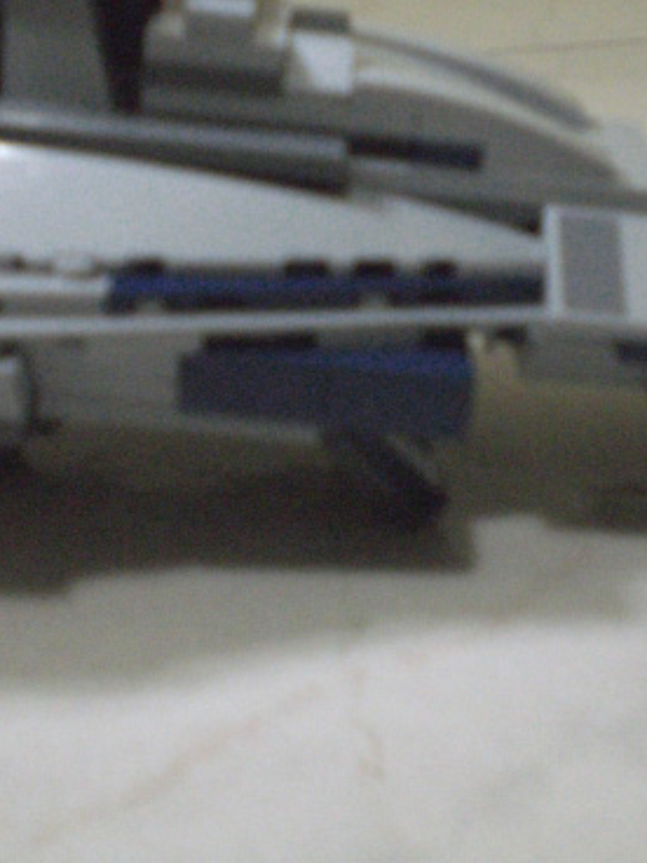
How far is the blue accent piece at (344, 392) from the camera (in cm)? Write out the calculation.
Edge pixels: (178, 380), (473, 396)
True size ≈ 3.3 cm
Size in pixels = sqrt((473 - 178)^2 + (396 - 380)^2) = 295 px
Focal length ≈ 1650 px
Depth = focal length * true size / size in pixels = 1650 * 3.3 / 295 = 18.5 cm
